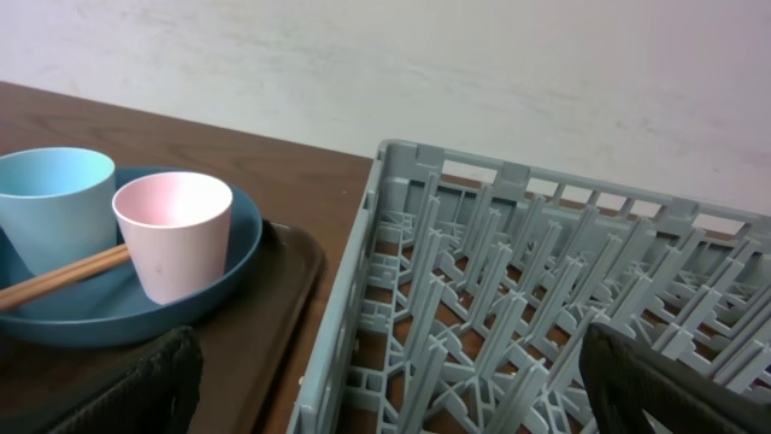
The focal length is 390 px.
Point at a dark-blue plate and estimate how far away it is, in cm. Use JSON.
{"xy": [65, 326], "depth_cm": 22.3}
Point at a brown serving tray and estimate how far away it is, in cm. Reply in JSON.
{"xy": [245, 332], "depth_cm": 29.2}
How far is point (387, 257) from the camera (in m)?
0.380
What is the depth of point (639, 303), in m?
0.298
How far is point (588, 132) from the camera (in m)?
0.567
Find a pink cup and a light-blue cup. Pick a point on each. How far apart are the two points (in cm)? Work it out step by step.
Pink cup: pixel (172, 204), depth ≈ 30.5 cm
Light-blue cup: pixel (57, 180), depth ≈ 29.9 cm
Difference across the image ≈ 8.9 cm
Depth difference = 30.5 − 29.9 = 0.6 cm
Distance = √(difference across the image² + depth difference²) = √(8.9² + 0.6²) = 8.9 cm
